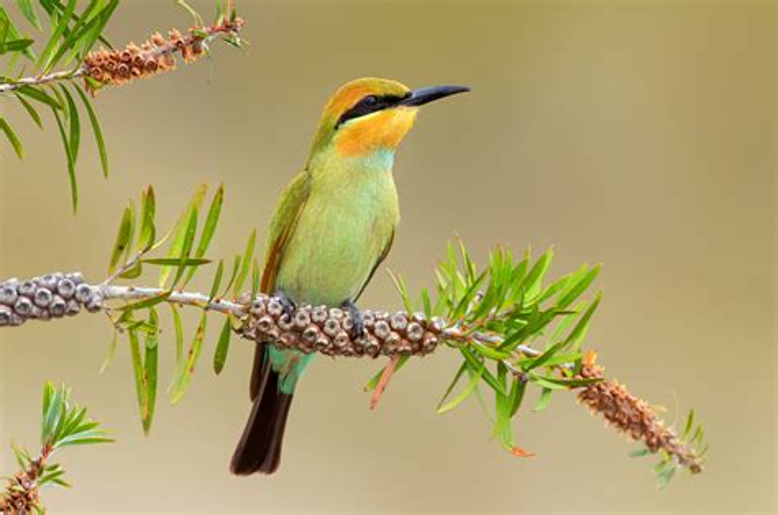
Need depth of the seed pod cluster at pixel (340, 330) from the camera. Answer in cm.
I'd estimate 65.8 cm.
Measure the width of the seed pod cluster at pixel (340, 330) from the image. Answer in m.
0.019 m, roughly.
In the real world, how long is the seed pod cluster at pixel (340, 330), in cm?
Best guess, 8.5 cm.
